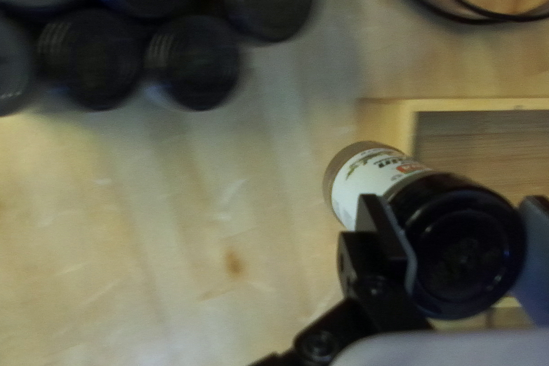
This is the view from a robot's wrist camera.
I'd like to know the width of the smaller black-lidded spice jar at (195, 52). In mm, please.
44mm
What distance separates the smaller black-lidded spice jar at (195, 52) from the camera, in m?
0.219m
